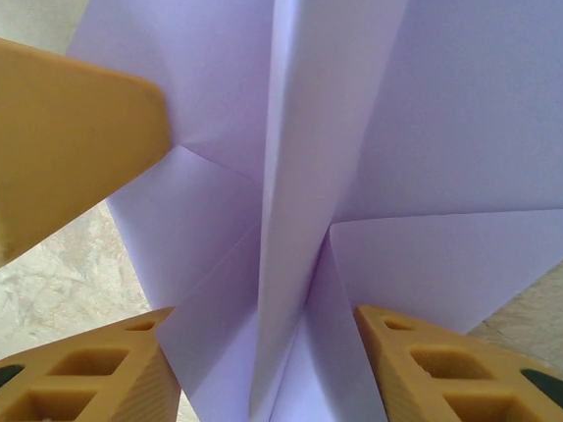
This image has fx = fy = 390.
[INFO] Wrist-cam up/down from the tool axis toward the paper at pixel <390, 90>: up
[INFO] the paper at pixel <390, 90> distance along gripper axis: 1.4 centimetres
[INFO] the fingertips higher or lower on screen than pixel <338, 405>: higher
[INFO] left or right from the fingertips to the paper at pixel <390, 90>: right
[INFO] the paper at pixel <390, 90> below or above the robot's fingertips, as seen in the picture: above
